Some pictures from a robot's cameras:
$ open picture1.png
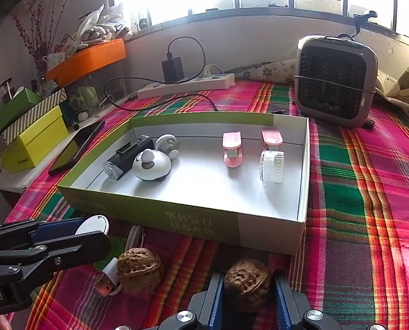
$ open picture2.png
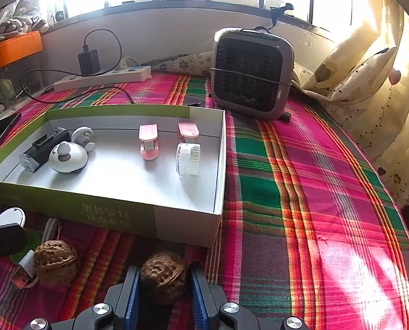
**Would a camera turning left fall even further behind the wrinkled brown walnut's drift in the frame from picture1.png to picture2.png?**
no

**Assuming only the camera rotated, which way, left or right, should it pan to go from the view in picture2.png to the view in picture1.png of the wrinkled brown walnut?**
left

